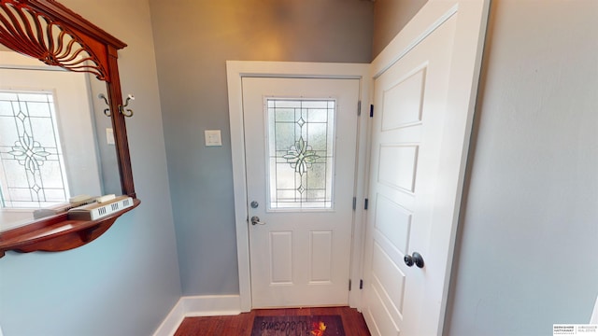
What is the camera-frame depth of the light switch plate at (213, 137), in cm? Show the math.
Edge pixels: (204, 138), (221, 138)
True size across the view ≈ 12.9 cm
Size in pixels = 221 − 204 = 17 px
Focal length ≈ 190 px
Depth = focal length × true size / size in pixels = 190 × 12.9 / 17 = 144.2 cm
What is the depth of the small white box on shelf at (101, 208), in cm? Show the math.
Edge pixels: (68, 217), (133, 201)
True size across the view ≈ 29.6 cm
Size in pixels = √((133 − 68)² + (217 − 201)²) = 67 px
Depth = focal length × true size / size in pixels = 190 × 29.6 / 67 = 83.9 cm
